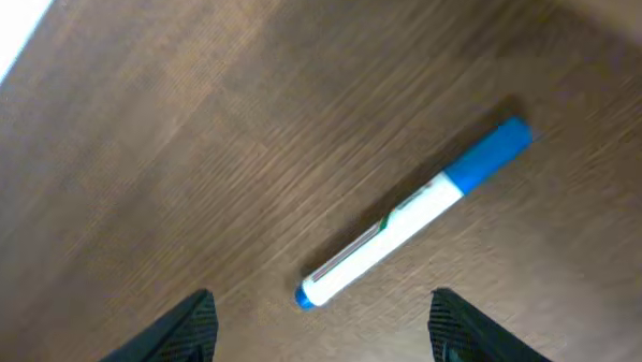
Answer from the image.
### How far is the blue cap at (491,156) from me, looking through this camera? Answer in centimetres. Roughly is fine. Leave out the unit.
15

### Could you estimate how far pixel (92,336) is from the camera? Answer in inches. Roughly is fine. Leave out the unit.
10

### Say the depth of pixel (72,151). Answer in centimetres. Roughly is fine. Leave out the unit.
26

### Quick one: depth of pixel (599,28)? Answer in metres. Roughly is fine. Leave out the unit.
0.15

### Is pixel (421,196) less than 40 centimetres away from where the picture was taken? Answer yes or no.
yes

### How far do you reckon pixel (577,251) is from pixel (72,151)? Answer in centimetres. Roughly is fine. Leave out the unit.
32

